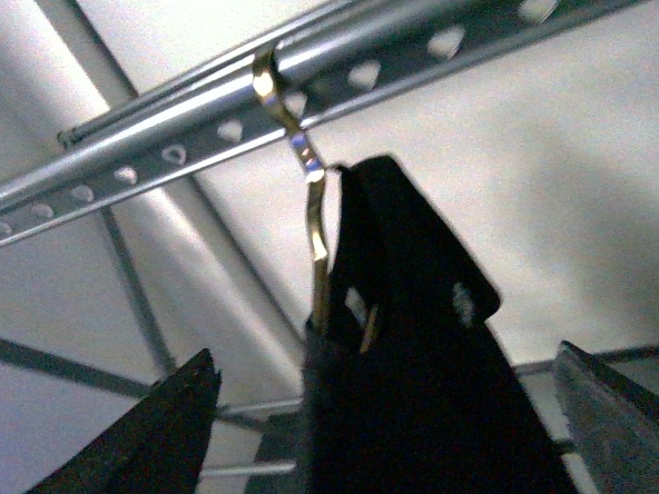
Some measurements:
Prompt: What's the depth to the rail @ (405,51)?
Response: About 26.6 cm.

Prompt: Give the depth of the surface at (137,128) relative to the camera.
Response: About 31.8 cm.

Prompt: Give the depth of the surface at (436,73) relative to the camera.
Response: About 27.2 cm.

Prompt: Give the depth of the surface at (138,122) relative to the camera.
Response: About 31.8 cm.

Prompt: Need depth of the surface at (616,455) from the camera.
Response: About 7.8 cm.

